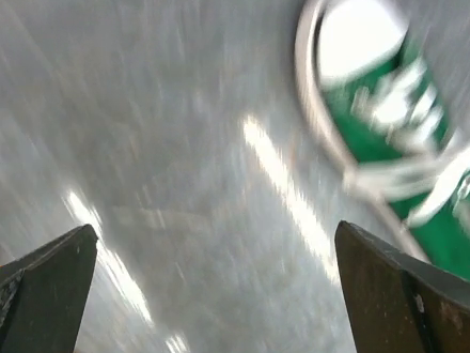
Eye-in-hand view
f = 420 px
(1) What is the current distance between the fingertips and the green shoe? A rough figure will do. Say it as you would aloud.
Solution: eighteen centimetres
